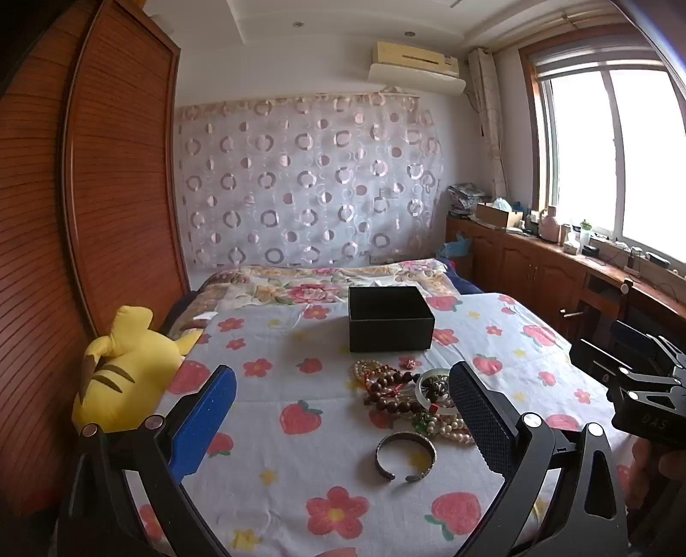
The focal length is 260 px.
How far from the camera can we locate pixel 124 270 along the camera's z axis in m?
0.71

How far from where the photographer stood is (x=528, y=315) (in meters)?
0.47

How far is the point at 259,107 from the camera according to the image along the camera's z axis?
5.562 ft

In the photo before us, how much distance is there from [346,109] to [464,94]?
4.086 feet

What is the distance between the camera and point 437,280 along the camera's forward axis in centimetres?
134.6

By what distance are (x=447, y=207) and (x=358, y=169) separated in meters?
0.91

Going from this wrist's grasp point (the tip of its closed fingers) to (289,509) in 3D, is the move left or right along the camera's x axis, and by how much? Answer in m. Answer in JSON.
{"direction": "left", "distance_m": 0.047}

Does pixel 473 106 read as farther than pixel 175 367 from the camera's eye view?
Yes

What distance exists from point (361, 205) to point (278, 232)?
73.7 centimetres

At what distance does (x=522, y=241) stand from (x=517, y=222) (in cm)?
31.1

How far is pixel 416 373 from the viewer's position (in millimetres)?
345

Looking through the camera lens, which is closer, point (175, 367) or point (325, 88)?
point (175, 367)

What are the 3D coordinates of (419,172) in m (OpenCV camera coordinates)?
(0.678, -1.041, 2.082)

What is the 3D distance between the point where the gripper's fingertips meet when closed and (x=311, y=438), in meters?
0.17

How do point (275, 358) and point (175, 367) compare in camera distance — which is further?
point (175, 367)

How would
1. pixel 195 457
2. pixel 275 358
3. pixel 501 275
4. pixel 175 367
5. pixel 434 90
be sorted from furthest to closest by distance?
pixel 434 90 > pixel 501 275 > pixel 175 367 > pixel 275 358 > pixel 195 457

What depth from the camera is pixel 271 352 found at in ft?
1.31

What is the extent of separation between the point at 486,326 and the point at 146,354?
0.78 meters

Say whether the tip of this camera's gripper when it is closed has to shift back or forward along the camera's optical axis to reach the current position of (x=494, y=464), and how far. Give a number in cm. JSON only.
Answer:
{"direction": "back", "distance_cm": 7.1}

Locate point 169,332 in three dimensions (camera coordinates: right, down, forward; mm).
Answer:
(-673, 160, 858)

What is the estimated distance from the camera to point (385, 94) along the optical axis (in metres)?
1.78

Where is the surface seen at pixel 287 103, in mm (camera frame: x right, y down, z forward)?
(-447, -1539, 1719)

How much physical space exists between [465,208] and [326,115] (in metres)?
1.42

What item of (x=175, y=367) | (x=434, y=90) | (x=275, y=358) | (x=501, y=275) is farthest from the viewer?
(x=434, y=90)

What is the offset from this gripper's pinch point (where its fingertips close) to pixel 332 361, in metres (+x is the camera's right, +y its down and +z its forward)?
(-0.015, 0.068, 0.248)

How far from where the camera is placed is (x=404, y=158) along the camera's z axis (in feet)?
6.62

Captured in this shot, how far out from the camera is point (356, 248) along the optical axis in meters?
2.29
